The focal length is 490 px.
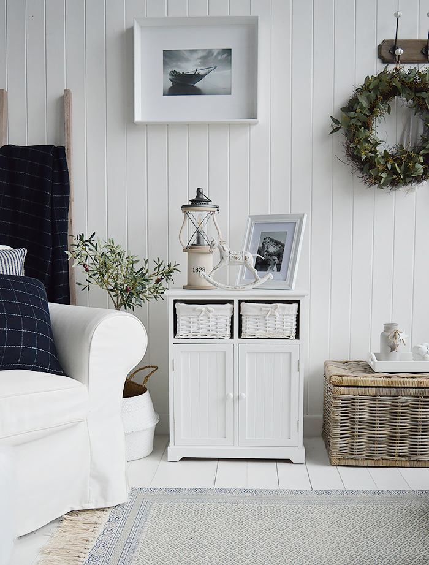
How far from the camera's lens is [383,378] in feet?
6.81

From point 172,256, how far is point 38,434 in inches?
48.9

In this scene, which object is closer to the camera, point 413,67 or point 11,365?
point 11,365

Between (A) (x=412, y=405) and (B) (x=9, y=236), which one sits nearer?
(A) (x=412, y=405)

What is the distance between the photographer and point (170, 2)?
2414 millimetres

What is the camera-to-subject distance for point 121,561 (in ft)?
4.66

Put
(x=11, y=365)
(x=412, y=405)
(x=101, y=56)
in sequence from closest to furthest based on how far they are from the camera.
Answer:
(x=11, y=365) < (x=412, y=405) < (x=101, y=56)

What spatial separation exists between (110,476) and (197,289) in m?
0.87

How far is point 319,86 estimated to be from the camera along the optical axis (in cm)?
242

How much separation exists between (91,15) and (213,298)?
1.57 meters

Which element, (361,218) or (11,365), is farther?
(361,218)

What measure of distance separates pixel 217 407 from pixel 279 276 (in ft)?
2.14

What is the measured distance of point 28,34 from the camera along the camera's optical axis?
2.48 meters

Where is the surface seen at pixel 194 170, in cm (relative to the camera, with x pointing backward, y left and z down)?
(-248, 10, -57)

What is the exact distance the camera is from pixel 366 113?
7.56 ft

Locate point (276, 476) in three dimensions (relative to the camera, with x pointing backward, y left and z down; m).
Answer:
(-2.01, -0.25, 0.80)

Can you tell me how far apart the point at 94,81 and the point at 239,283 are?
49.7 inches

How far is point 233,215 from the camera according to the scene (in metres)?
2.48

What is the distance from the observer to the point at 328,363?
237 centimetres

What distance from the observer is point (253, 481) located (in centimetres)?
195

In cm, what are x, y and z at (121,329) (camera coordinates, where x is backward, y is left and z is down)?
(-171, 33, 16)

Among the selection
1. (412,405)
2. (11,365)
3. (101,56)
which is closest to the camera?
(11,365)

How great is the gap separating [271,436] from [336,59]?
182 cm
